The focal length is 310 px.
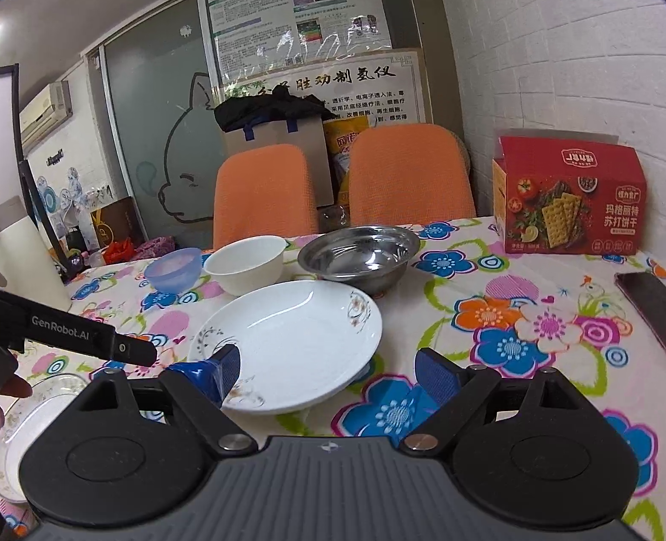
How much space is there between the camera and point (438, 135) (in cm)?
87.9

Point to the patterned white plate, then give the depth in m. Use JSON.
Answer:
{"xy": [288, 335], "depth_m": 0.322}

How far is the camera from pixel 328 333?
313 millimetres

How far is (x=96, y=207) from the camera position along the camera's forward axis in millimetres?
1677

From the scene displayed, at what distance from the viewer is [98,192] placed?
162.7 cm

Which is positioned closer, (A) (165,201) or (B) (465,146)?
(B) (465,146)

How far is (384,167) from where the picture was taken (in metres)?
0.91

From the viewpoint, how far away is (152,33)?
3.752 ft

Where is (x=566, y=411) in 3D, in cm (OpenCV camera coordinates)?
(5.6, 3.4, 5.5)

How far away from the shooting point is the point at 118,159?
1515 mm

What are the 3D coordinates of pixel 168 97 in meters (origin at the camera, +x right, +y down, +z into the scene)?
(-0.862, -0.908, 1.325)

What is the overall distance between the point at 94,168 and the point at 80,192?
0.26 metres

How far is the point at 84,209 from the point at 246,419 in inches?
89.91

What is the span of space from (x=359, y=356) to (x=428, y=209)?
29.78 inches

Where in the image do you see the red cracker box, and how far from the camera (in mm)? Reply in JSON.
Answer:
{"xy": [569, 198], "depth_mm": 321}

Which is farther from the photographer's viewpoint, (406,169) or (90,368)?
(406,169)

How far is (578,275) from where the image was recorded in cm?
30.7

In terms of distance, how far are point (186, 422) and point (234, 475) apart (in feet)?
0.09

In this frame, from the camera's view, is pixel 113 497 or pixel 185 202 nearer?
pixel 113 497
